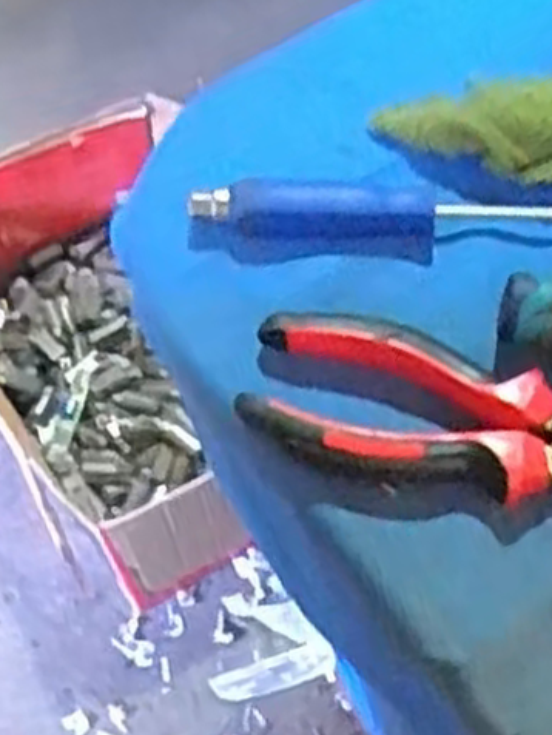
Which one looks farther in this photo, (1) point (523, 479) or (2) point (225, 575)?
(2) point (225, 575)

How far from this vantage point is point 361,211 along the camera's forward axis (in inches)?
17.35

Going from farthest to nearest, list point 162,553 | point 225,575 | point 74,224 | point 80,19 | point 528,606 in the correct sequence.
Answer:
1. point 80,19
2. point 74,224
3. point 225,575
4. point 162,553
5. point 528,606

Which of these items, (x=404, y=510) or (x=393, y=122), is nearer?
(x=404, y=510)

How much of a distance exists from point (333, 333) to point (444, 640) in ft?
0.373

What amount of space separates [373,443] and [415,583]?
0.048m

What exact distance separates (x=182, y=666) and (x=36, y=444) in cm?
24.8

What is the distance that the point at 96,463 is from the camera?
107.6 cm

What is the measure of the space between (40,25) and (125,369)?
52.4 centimetres

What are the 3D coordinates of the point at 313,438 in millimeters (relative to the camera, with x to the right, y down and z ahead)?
(13, 24, 388)

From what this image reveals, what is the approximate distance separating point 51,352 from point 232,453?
734mm

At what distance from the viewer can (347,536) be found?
15.15 inches

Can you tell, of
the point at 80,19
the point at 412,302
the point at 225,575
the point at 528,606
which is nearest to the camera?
the point at 528,606

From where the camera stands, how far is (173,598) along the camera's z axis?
105.9cm

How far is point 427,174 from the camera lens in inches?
18.12

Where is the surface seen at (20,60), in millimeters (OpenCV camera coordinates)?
(-297, -355, 1423)

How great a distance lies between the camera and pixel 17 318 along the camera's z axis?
3.805ft

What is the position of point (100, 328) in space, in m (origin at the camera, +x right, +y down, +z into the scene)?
(-0.167, -0.035, 1.135)

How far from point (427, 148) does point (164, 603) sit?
682 millimetres

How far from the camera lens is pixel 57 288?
47.61 inches

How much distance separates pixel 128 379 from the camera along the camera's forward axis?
3.632 feet

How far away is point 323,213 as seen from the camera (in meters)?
0.442
